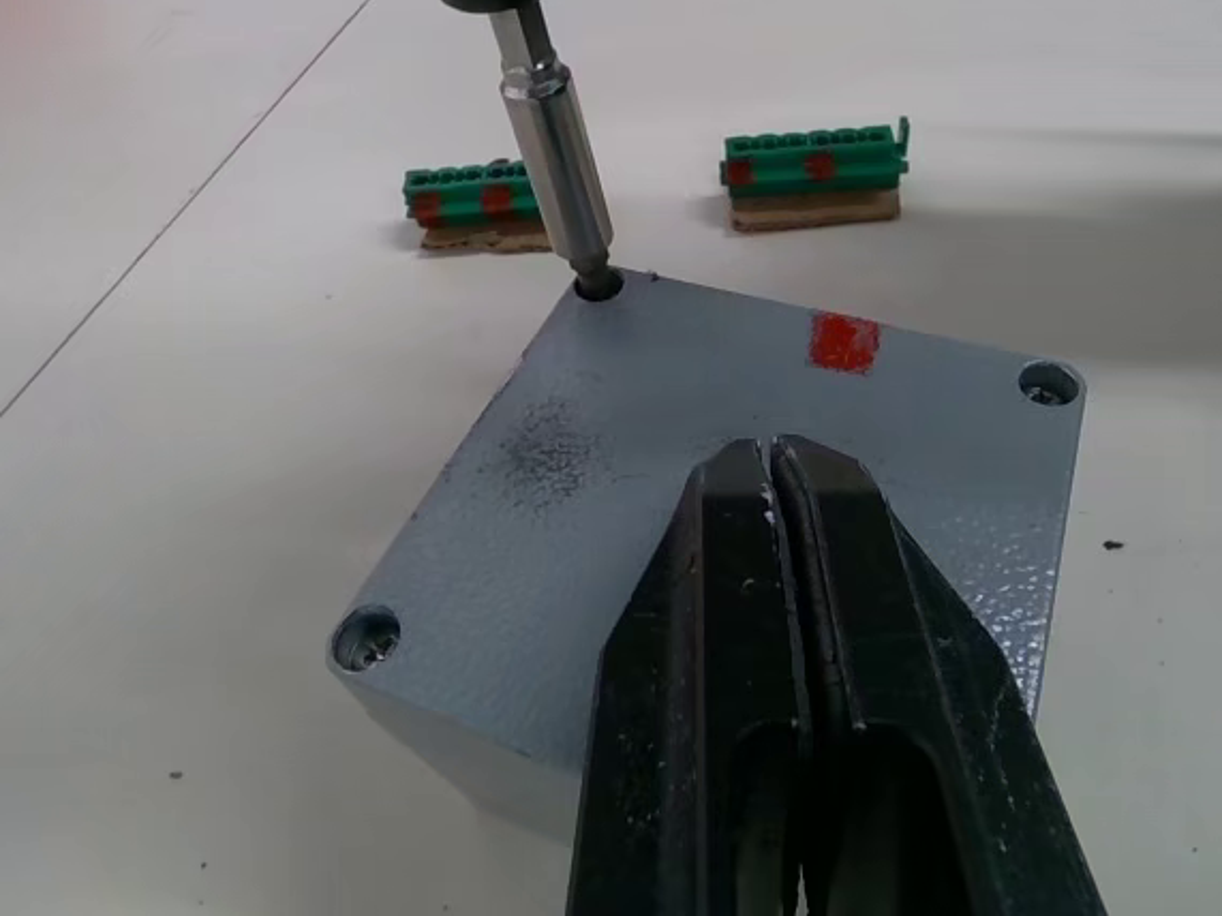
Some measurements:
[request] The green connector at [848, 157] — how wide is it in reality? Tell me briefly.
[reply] Something like 1.6 cm.
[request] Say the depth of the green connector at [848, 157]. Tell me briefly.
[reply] It's 21.6 cm away.
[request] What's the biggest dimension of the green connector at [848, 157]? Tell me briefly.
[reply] Probably 4.9 cm.
